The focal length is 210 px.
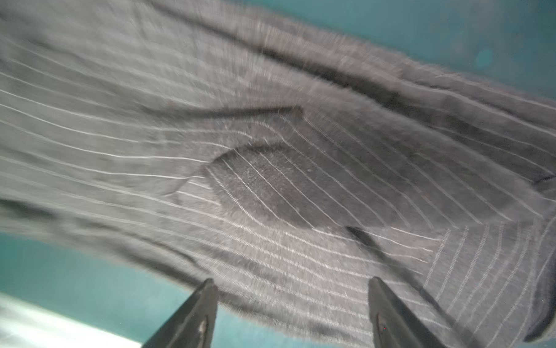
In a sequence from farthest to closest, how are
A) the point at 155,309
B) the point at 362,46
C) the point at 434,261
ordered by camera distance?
the point at 155,309, the point at 434,261, the point at 362,46

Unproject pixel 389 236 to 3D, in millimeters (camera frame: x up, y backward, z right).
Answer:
(-52, -180, 99)

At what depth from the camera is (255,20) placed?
15.8cm

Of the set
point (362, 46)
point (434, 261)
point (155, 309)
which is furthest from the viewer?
point (155, 309)

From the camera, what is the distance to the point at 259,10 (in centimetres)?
15.8

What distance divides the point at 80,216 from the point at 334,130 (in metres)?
0.245

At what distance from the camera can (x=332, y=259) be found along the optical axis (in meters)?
0.188

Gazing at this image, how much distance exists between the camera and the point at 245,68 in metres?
0.165

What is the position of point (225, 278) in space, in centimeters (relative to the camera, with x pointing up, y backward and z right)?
(-9.3, -20.0, -5.0)

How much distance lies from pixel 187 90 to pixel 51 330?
11.04 inches

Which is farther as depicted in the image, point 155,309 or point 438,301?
point 155,309

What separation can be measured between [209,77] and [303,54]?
0.254 ft

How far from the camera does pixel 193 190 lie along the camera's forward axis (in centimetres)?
18.7

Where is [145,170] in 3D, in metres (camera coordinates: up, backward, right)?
(0.003, -0.187, -0.117)

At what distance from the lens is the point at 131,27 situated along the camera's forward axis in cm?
16.8

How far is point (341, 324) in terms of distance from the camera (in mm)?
197

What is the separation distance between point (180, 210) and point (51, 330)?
0.199 metres

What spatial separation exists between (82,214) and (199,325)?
19.6 cm

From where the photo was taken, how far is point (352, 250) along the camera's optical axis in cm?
18.5

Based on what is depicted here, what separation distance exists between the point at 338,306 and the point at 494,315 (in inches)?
5.54

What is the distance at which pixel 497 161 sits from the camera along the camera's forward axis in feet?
0.525

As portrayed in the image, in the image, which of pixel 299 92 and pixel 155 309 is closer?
pixel 299 92
